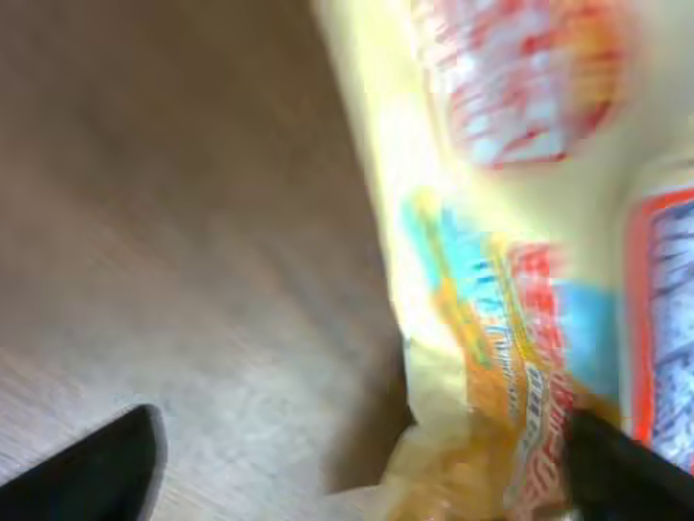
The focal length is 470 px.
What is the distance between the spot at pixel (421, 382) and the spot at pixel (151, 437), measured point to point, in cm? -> 8.4 centimetres or so.
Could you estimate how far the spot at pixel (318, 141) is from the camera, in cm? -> Maybe 11.1 centimetres.
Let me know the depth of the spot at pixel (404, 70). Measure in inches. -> The depth is 4.1 inches.
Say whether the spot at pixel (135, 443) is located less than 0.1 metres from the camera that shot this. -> Yes
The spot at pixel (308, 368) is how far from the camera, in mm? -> I'd say 141 millimetres.
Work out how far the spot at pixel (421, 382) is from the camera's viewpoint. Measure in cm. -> 14.8 centimetres or so.
